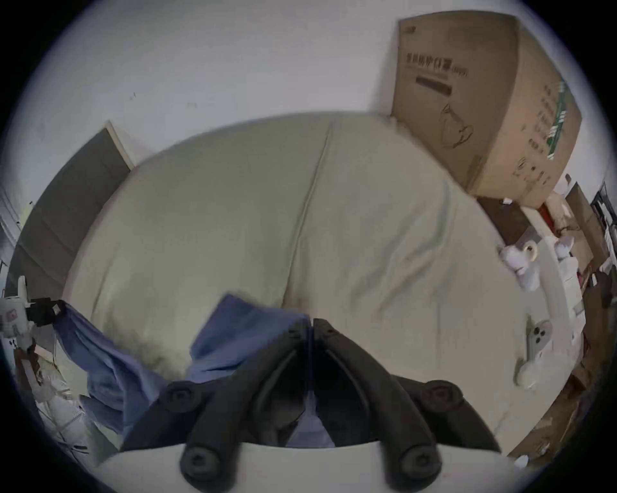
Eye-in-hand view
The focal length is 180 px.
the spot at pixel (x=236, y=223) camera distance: 31.3 cm
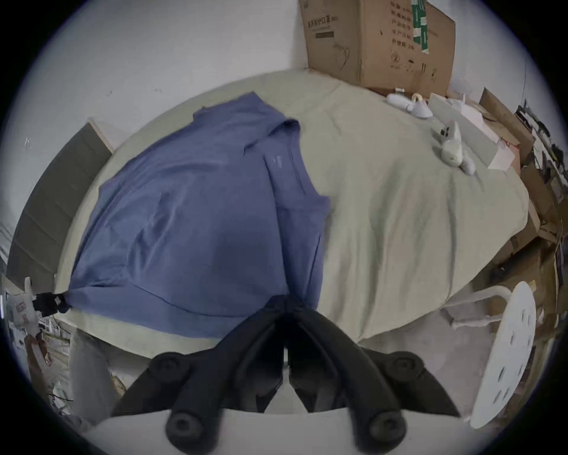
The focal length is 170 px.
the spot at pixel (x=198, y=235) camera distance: 18.8 cm
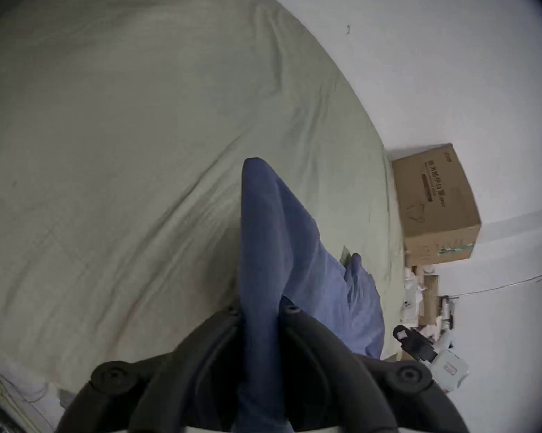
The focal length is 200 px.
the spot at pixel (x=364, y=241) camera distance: 43.9 cm
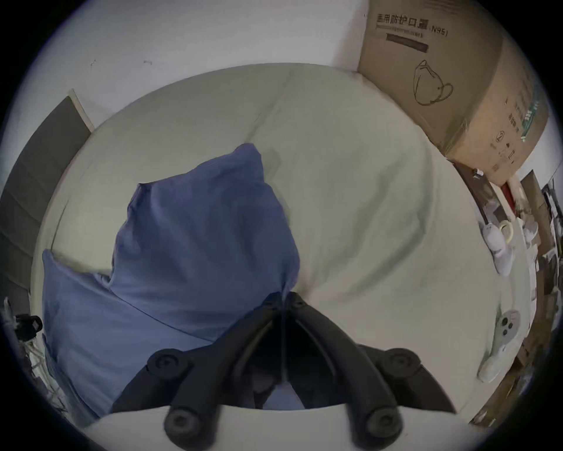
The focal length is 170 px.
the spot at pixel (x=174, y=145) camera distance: 19.8 cm
